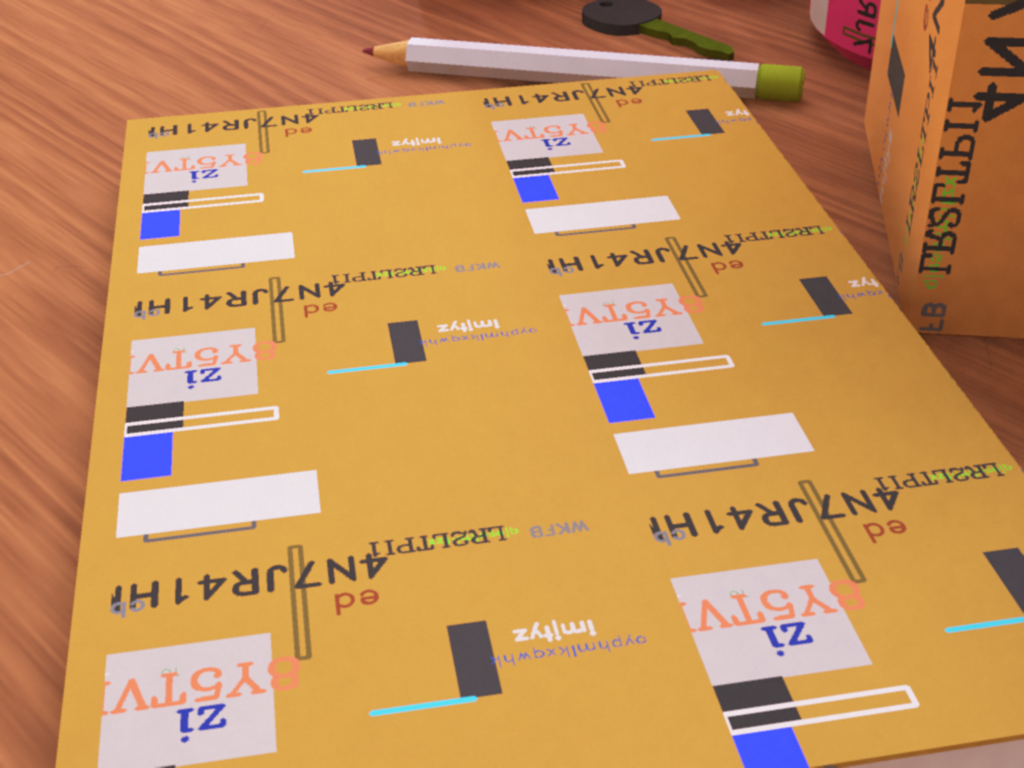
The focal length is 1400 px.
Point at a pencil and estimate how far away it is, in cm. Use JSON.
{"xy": [582, 65], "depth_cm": 36.3}
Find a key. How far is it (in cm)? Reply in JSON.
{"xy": [648, 25], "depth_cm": 39.5}
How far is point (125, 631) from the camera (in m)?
0.187
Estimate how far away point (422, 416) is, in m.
0.225
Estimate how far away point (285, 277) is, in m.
0.261
